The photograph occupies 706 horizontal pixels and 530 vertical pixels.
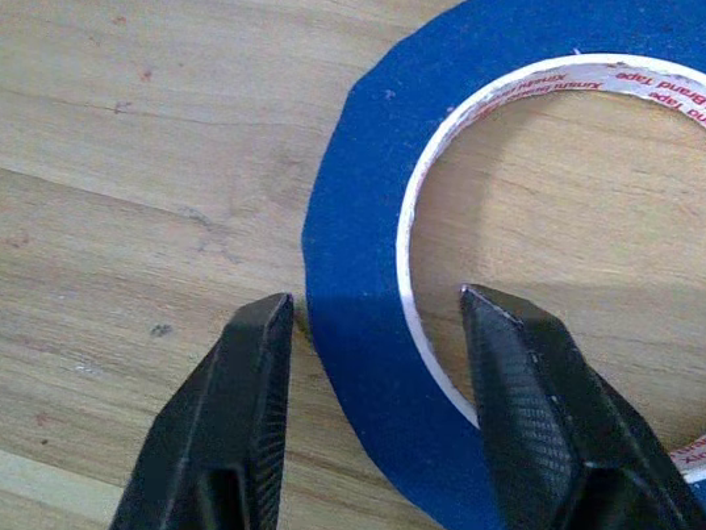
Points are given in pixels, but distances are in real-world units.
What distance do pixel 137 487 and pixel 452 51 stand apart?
0.099 meters

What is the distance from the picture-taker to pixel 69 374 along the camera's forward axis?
113mm

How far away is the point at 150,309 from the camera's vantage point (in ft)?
0.377

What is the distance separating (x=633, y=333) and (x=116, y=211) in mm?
118

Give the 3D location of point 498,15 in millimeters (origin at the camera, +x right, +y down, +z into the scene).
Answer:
(31, -53, 111)

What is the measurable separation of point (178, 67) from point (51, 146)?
0.036 metres

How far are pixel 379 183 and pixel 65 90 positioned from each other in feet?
0.270

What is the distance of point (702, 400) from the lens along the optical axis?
4.32 inches

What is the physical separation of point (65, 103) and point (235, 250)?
0.187 feet

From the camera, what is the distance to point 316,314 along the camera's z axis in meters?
0.100

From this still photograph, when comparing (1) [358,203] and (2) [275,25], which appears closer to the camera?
(1) [358,203]

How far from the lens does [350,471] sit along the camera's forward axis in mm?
109

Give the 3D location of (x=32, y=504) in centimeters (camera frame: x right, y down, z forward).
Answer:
(-7.3, 5.4, 11.1)

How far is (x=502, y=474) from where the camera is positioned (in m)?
0.086

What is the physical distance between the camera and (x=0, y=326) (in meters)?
0.115

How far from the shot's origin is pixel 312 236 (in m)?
0.103

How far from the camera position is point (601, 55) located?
110 millimetres

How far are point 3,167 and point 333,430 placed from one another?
0.100 metres

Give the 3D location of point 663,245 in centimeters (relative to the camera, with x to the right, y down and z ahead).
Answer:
(6.8, -0.4, 11.5)
